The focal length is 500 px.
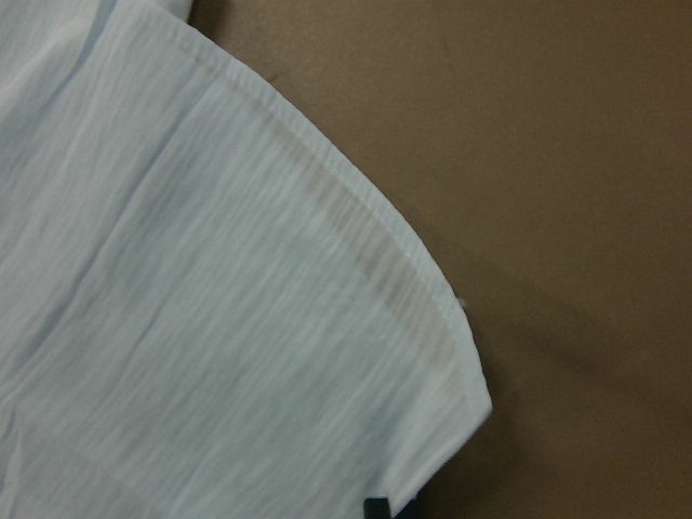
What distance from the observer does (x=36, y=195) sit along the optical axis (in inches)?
7.99

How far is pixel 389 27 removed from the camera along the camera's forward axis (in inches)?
7.14

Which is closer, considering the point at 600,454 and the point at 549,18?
the point at 600,454

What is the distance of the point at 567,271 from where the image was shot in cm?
15.6

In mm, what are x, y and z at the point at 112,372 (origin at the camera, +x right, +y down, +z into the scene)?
(-87, 43, 186)

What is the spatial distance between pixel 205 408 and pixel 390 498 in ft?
0.23

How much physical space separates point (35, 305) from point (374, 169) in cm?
14.3

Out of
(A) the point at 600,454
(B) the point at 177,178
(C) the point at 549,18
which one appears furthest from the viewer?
(B) the point at 177,178

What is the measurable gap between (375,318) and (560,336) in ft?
0.19

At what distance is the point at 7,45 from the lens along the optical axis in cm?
21.7

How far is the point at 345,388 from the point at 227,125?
0.11 metres

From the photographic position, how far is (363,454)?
16.1 cm

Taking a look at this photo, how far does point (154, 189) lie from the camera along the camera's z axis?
19.2cm

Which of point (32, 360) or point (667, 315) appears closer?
point (667, 315)

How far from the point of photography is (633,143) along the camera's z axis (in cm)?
15.7

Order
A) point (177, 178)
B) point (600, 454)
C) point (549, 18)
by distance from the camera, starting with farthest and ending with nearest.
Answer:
point (177, 178) → point (549, 18) → point (600, 454)

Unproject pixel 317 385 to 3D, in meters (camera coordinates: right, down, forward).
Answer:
(-0.010, 0.043, 0.169)

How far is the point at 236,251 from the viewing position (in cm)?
18.2

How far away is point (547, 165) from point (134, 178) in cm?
15.1

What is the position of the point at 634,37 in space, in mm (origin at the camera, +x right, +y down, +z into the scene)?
(93, -72, 161)

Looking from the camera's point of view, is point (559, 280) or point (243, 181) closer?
point (559, 280)

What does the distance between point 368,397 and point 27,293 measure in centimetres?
14.2

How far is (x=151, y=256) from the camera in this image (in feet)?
0.62
